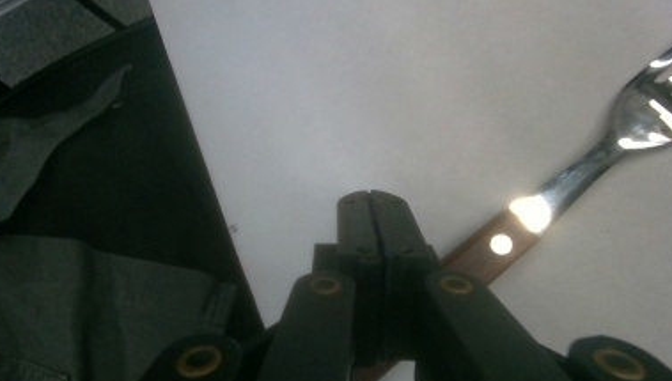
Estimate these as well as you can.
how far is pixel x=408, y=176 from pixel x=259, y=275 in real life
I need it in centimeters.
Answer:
6.2 centimeters
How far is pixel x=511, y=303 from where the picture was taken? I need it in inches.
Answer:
4.7 inches
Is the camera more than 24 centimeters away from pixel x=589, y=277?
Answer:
no
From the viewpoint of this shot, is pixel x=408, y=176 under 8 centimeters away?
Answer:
no
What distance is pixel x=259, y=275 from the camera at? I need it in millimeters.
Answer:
134 millimeters
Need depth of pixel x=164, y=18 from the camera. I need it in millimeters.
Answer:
163 millimeters
